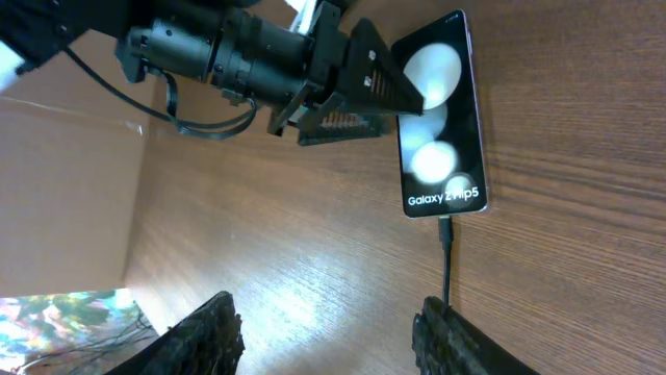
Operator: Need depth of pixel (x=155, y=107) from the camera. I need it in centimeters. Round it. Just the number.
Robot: 79
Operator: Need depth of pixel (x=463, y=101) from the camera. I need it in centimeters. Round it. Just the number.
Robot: 26
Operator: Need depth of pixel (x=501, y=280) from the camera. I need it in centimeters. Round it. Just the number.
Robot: 24
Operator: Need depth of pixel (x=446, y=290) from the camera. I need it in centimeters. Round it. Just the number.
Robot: 26
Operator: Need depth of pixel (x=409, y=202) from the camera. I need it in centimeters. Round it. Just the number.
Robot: 29
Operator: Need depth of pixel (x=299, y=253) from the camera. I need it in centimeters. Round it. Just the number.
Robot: 39
